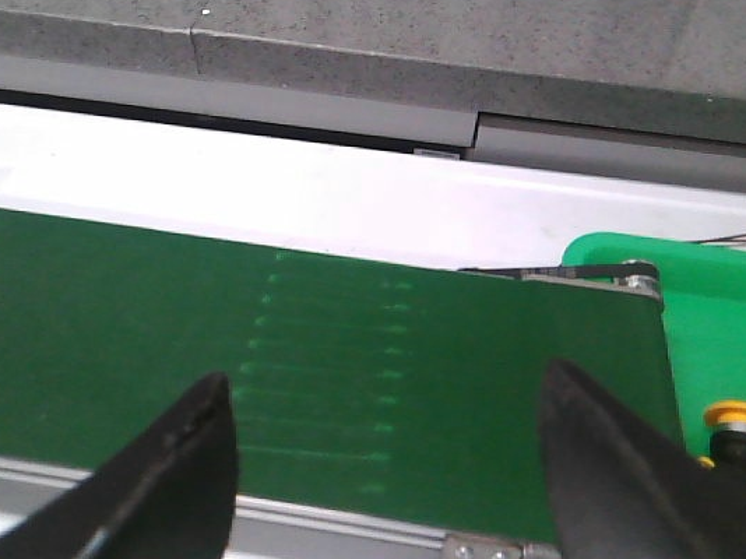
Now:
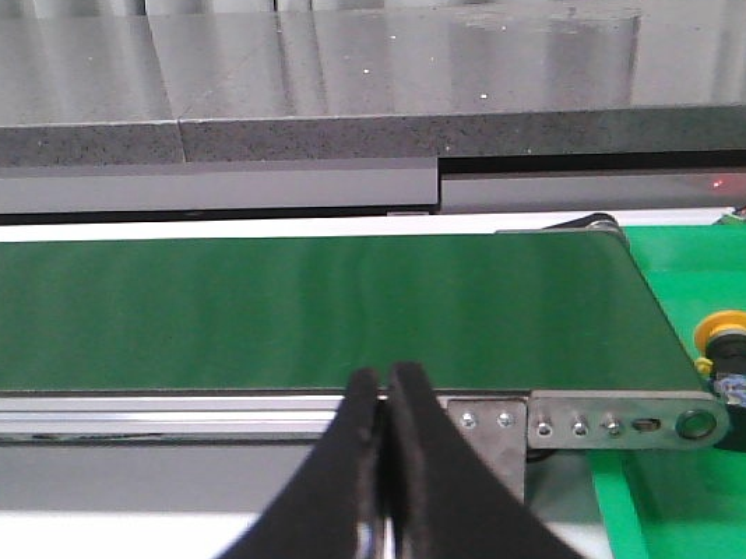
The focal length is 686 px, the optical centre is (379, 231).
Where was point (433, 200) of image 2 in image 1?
[467, 143]
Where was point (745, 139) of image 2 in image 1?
out of view
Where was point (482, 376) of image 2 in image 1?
[484, 518]
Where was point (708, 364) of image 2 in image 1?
[710, 465]
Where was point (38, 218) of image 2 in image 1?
[36, 101]
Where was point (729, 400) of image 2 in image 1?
hidden
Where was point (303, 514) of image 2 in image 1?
on the gripper
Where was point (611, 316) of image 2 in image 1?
hidden
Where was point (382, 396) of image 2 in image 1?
on the gripper
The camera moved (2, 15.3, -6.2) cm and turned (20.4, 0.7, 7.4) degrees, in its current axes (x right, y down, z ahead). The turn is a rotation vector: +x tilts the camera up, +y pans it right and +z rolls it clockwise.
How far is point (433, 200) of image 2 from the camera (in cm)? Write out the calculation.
Match in image 1: (467, 143)
Lens distortion: small
Without the rotation = (467, 143) rotated by (-20.4, -0.7, -7.4) degrees = (464, 379)
Parallax in y = 379 − 200 = 179 px
Pixels from centre = 379 − 231 = 148 px
Depth = (focal length × move down − pixels from centre × move ahead) ÷ parallax = (686 × 15.3 − 148 × (-6.2)) ÷ 179 = (10495.8 − (-917.6)) ÷ 179 = 11413.4 ÷ 179 = 63.8 cm
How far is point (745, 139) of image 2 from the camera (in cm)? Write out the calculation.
Match in image 1: out of view, so can't triangulate
Depth ≈ 57.2 cm
